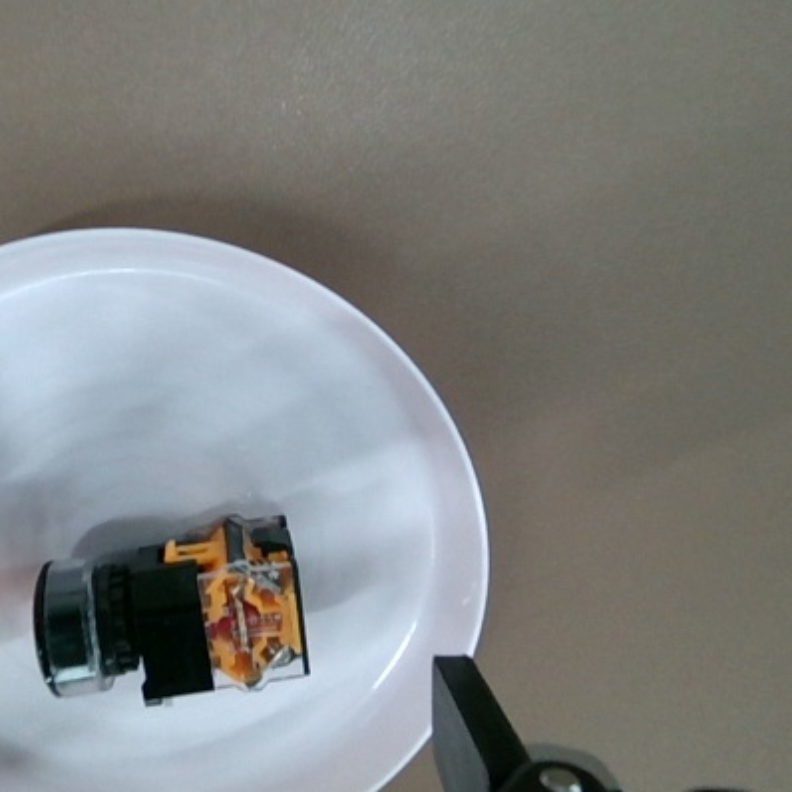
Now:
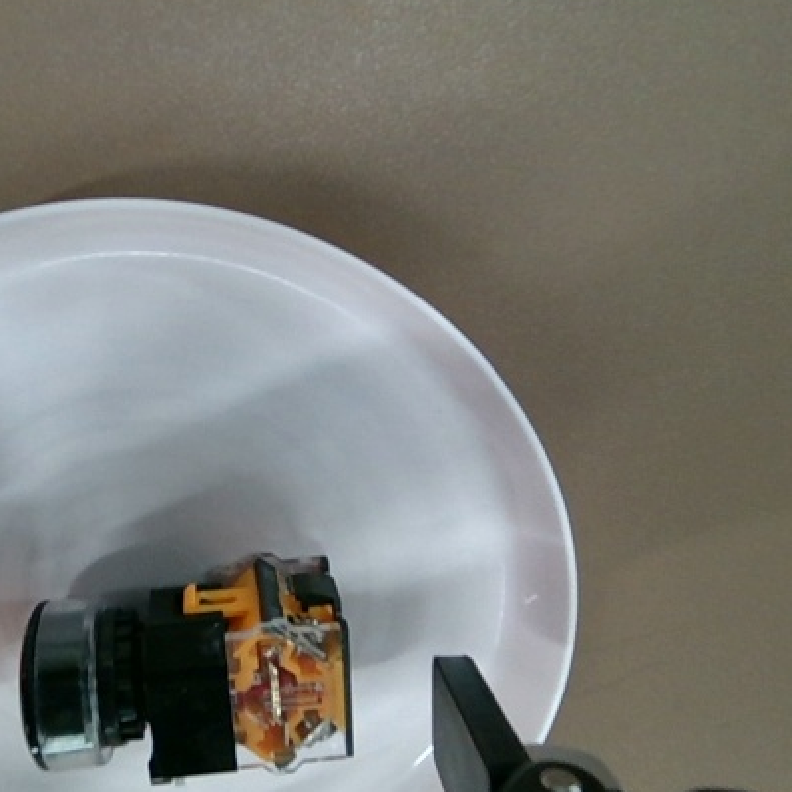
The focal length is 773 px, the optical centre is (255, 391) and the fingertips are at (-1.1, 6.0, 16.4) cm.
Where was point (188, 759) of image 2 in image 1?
[174, 682]
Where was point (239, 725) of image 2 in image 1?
[214, 651]
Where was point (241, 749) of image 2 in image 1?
[217, 672]
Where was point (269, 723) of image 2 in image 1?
[239, 649]
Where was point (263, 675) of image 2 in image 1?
[231, 609]
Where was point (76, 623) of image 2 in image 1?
[77, 577]
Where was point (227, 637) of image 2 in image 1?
[199, 578]
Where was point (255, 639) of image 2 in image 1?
[222, 578]
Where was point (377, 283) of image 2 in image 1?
[312, 290]
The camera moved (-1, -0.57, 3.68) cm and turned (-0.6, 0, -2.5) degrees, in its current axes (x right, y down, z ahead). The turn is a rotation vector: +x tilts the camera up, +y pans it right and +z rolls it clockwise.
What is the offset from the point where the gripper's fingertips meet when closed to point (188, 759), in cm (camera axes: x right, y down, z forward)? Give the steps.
Same point in image 1: (174, 682)
Lens distortion: small
Corrected for the turn = (174, 682) rotated by (0.6, 0, 2.5) degrees = (162, 669)
Parallax in y = 669 - 759 = -90 px
Pixels from centre = 669 - 391 = 278 px
Depth = (focal length * move down - pixels from centre * move ahead) / parallax = (773 * (-0.57) - 278 * 3.68) / (-90) = (-440.61 - 1023.04) / (-90) = -1463.65 / (-90) = 16.3 cm
Right of the camera = (x - centre x) * depth / focal length = (188 - 255) * 16.3 / 773 = -1.4 cm
Down from the camera = (y - centre y) * depth / focal length = (759 - 391) * 16.3 / 773 = 7.8 cm
From the fingertips = (right, down, depth) - fingertips = (-1.4, 7.8, 16.3) - (-1.1, 6.0, 16.4) = (-0.3, 1.8, -0.1) cm
Between the fingers? maybe
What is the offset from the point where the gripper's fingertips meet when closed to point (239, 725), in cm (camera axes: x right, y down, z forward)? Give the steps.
Same point in image 1: (214, 651)
Lens distortion: small
Corrected for the turn = (214, 651) rotated by (0.6, 0, 2.5) degrees = (203, 640)
Parallax in y = 640 - 725 = -85 px
Pixels from centre = 640 - 391 = 249 px
Depth = (focal length * move down - pixels from centre * move ahead) / parallax = (773 * (-0.57) - 249 * 3.68) / (-85) = (-440.61 - 916.32) / (-85) = -1356.93 / (-85) = 16.0 cm
Right of the camera = (x - centre x) * depth / focal length = (239 - 255) * 16.0 / 773 = -0.3 cm
Down from the camera = (y - centre y) * depth / focal length = (725 - 391) * 16.0 / 773 = 6.9 cm
From the fingertips = (right, down, depth) - fingertips = (-0.3, 6.9, 16.0) - (-1.1, 6.0, 16.4) = (0.8, 0.9, -0.4) cm
Between the fingers? yes
